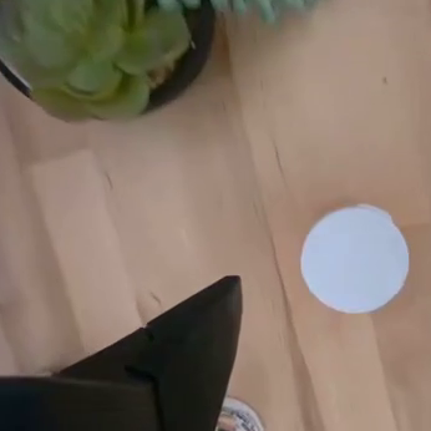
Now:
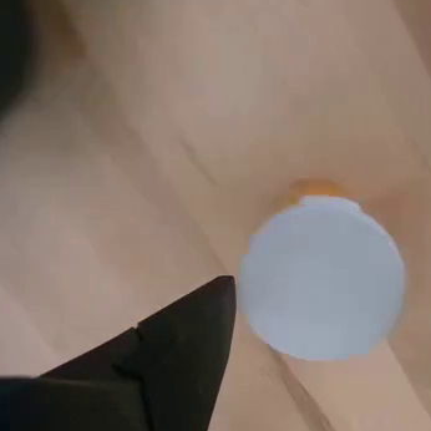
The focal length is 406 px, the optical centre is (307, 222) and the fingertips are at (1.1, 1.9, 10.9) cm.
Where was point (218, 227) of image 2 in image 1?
[281, 220]
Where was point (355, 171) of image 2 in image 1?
[387, 202]
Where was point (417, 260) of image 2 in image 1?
[416, 276]
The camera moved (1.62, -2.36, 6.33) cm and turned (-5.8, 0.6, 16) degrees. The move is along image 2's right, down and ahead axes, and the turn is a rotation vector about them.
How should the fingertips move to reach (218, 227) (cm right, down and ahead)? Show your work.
In image 1: (281, 220)
Lens distortion: small
With the camera's turn undone = (281, 220) rotated by (5.8, -0.6, -16) degrees = (271, 187)
Disparity in x = 271 − 218 = 53 px
Pixels from centre = 271 − 307 = -36 px
Depth = (focal length × move right − pixels from centre × move ahead) / disparity = (406 × 1.62 − (-36) × 6.33) / 53 = (657.72 − (-227.88)) / 53 = 885.6 / 53 = 16.7 cm
Right of the camera = (x − centre x) × depth / focal length = (218 − 307) × 16.7 / 406 = -3.7 cm
Down from the camera = (y − centre y) × depth / focal length = (227 − 222) × 16.7 / 406 = 0.2 cm
From the fingertips = (right, down, depth) − fingertips = (-3.7, 0.2, 16.7) − (1.1, 1.9, 10.9) = (-4.8, -1.7, 5.8) cm
Between the fingers? no
